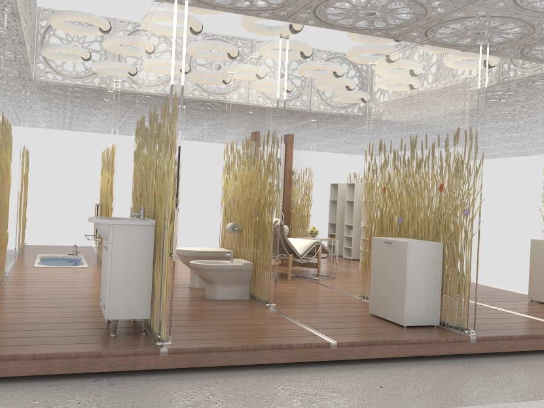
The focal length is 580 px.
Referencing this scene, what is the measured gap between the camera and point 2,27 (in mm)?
5474

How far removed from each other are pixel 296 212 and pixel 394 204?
560 cm

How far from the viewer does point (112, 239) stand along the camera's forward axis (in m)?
4.06

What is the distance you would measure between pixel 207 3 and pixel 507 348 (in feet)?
13.0

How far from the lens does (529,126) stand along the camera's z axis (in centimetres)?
1170

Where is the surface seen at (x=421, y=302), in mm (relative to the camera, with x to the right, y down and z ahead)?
(1272, 843, 4970)

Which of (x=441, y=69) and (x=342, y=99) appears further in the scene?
(x=342, y=99)

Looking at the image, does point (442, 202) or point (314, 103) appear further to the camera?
point (314, 103)

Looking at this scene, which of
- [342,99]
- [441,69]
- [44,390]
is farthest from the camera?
[342,99]

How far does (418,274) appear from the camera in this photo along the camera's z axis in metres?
4.96

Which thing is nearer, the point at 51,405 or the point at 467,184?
the point at 51,405

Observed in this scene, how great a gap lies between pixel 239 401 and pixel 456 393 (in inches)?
56.3

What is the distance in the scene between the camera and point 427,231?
5270mm

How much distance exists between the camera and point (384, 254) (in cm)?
525

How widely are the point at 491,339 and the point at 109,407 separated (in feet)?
10.3

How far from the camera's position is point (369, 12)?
5.35 m

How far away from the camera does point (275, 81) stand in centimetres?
557

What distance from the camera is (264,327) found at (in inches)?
184

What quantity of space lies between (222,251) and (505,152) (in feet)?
41.7

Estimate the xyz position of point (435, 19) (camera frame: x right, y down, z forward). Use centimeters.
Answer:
(153, -173, 547)

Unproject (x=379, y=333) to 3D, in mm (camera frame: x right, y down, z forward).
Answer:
(859, 1037, 4661)

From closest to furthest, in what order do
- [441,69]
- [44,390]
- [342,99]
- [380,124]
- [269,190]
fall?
[44,390] < [441,69] < [269,190] < [380,124] < [342,99]

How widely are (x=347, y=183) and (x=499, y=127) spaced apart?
347 centimetres
